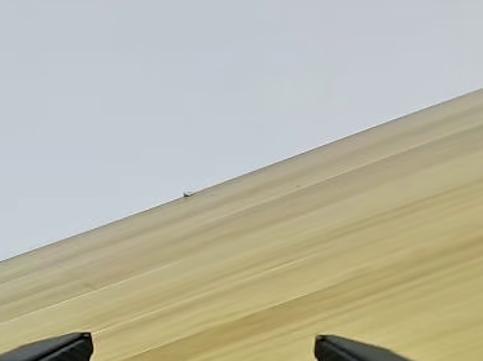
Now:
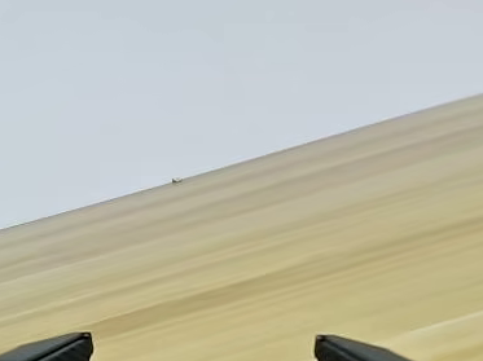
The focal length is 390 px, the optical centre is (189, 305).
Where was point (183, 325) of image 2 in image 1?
[227, 356]
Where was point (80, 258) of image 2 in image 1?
[103, 283]
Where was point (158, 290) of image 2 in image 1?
[193, 316]
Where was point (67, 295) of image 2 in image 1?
[96, 326]
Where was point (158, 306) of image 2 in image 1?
[196, 334]
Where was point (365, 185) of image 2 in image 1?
[396, 188]
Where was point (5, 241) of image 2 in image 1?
[23, 268]
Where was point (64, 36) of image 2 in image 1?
[70, 58]
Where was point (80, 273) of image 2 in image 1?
[106, 300]
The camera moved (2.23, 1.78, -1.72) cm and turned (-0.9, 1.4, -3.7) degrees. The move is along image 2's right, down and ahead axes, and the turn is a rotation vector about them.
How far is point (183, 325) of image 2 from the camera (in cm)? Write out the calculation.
Same point in image 1: (227, 356)
Lens distortion: small
Corrected for the turn = (227, 356) rotated by (0.9, -1.4, 3.7) degrees = (214, 352)
Disparity in x = 214 - 183 = 31 px
Pixels from centre = 214 - 189 = 25 px
Depth = (focal length × move right - pixels from centre × move ahead) / disparity = (390 × 2.23 - 25 × (-1.72)) / 31 = (869.7 - (-43)) / 31 = 912.7 / 31 = 29.4 cm
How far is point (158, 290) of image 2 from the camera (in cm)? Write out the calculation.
Same point in image 1: (193, 316)
Lens distortion: small
Corrected for the turn = (193, 316) rotated by (0.9, -1.4, 3.7) degrees = (183, 310)
Disparity in x = 183 - 158 = 25 px
Pixels from centre = 183 - 189 = -6 px
Depth = (focal length × move right - pixels from centre × move ahead) / disparity = (390 × 2.23 - (-6) × (-1.72)) / 25 = (869.7 - 10.32) / 25 = 859.38 / 25 = 34.4 cm
